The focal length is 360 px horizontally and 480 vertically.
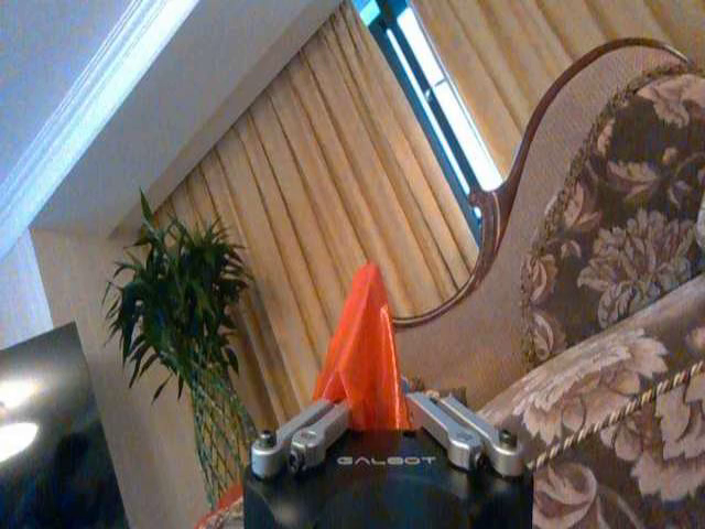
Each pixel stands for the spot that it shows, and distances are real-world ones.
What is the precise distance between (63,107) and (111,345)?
3.765 feet

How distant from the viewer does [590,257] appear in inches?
44.32

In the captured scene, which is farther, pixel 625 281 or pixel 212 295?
pixel 212 295

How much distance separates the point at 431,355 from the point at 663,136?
38.47 inches

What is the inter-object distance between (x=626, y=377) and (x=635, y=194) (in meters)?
0.749

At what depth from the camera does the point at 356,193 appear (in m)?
2.442

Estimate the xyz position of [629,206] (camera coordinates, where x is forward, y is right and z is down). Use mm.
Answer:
(1114, 854, -149)

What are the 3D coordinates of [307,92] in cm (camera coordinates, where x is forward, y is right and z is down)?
(260.8, -36.1, -97.7)

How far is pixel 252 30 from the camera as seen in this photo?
2303 millimetres

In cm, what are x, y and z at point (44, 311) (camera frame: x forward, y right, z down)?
(221.0, -195.8, 19.4)

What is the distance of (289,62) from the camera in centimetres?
268.1

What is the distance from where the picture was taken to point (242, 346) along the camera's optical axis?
270.1 centimetres

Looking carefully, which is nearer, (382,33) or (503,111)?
(503,111)

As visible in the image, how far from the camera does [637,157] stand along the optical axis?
1.141 meters

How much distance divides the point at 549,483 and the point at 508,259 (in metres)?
1.037

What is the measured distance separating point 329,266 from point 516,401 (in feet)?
5.800

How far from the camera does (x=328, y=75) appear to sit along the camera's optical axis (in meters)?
2.554

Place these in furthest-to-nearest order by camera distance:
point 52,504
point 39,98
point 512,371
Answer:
1. point 39,98
2. point 52,504
3. point 512,371

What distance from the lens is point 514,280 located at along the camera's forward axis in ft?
4.751

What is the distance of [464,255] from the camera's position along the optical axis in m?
2.207

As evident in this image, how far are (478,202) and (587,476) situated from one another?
1252 millimetres

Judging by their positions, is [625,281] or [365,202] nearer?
[625,281]

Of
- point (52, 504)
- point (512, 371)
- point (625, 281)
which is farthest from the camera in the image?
point (52, 504)
